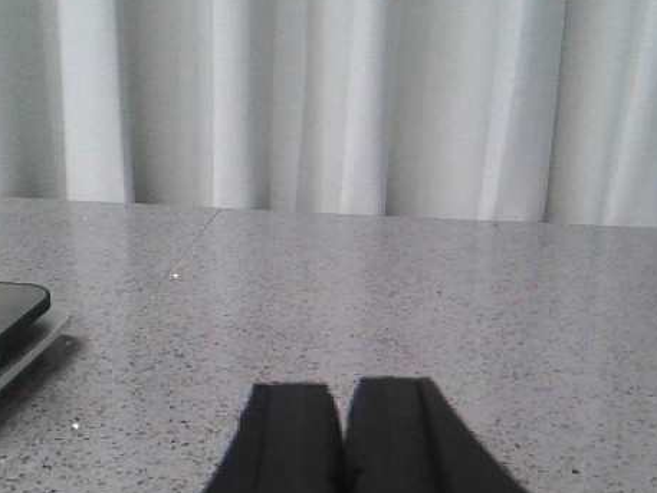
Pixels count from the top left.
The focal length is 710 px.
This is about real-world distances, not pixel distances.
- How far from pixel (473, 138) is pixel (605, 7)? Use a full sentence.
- A string stretched from pixel (605, 7) to pixel (473, 138) would measure 16.5 cm.
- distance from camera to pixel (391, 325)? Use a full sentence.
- The photo places pixel (391, 325) at a depth of 45.5 cm.
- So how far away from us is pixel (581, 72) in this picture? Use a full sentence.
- Pixel (581, 72) appears at a camera distance of 67.6 cm.
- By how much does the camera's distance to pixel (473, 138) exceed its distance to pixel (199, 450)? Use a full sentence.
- Behind pixel (199, 450), at a greater camera distance, sits pixel (473, 138), by 38.6 cm.
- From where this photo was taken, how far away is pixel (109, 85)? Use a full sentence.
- The depth of pixel (109, 85) is 68.5 cm.
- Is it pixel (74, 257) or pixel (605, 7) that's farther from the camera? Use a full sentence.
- Of pixel (74, 257) and pixel (605, 7), the one farther from the camera is pixel (605, 7).
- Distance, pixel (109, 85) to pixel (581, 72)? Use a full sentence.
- Pixel (109, 85) and pixel (581, 72) sit about 45.1 cm from each other.
